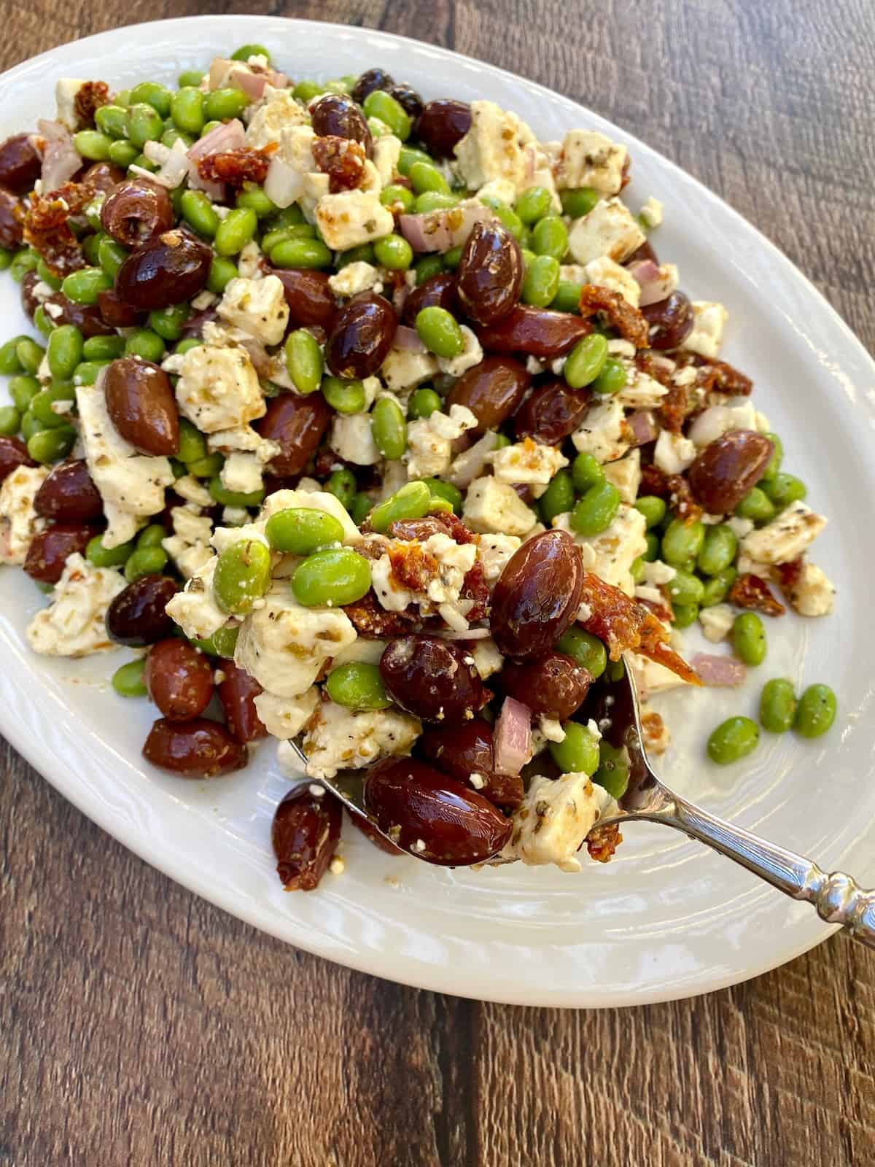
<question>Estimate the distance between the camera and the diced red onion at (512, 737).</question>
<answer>0.186 m</answer>
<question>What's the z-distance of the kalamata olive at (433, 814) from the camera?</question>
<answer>0.178 m</answer>
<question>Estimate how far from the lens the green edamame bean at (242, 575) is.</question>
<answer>0.172 m</answer>
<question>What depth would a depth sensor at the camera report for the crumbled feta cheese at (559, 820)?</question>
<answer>0.181 m</answer>
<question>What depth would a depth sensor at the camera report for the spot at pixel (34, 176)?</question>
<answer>0.264 m</answer>
